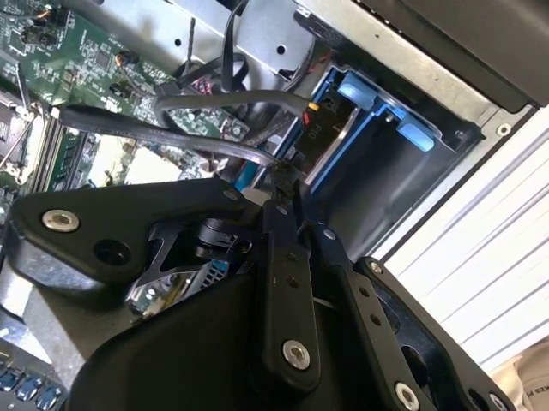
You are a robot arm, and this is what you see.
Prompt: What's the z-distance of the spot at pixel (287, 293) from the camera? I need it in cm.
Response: 8

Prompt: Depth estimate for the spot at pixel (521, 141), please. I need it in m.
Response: 0.29

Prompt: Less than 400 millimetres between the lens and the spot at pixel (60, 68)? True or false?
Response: True

